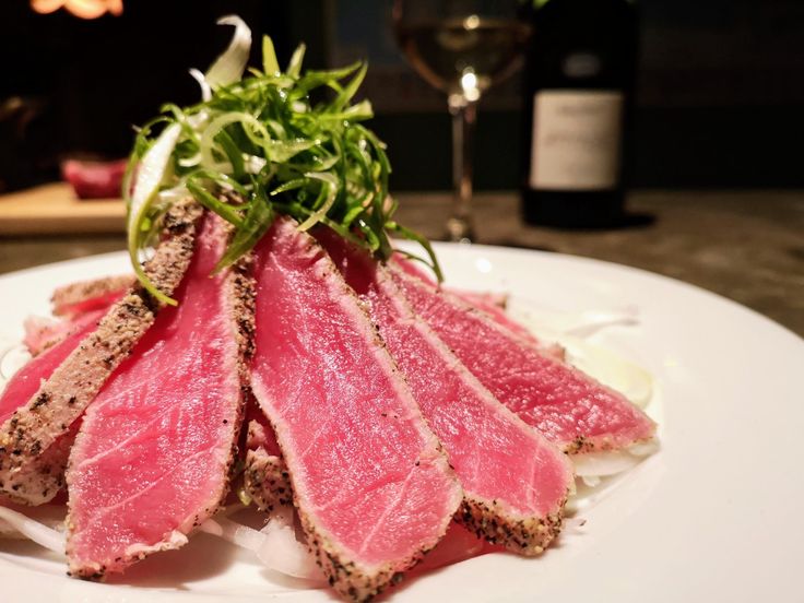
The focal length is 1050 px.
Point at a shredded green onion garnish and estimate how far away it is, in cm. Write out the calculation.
Location: (268, 156)
Opposite edges: (132, 152), (388, 161)
Span in pixels = √((388 − 132)² + (161 − 152)²) = 256 px
Actual span ≈ 8.1 cm
Depth = focal length × actual span ÷ span in pixels = 1050 × 8.1 ÷ 256 = 33.2 cm
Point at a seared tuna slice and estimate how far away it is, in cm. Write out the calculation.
Location: (343, 423)
Opposite edges: (274, 226), (399, 577)
Span in pixels = √((399 − 274)² + (577 − 226)²) = 373 px
Actual span ≈ 10.2 cm
Depth = focal length × actual span ÷ span in pixels = 1050 × 10.2 ÷ 373 = 28.7 cm
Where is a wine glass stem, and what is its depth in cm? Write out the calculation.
Location: (462, 167)
Opposite edges: (461, 240), (462, 95)
Span in pixels = √((462 − 461)² + (240 − 95)²) = 145 px
Actual span ≈ 8.4 cm
Depth = focal length × actual span ÷ span in pixels = 1050 × 8.4 ÷ 145 = 60.8 cm
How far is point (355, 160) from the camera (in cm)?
34.7
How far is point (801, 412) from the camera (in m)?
0.314
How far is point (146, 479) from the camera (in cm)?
28.1
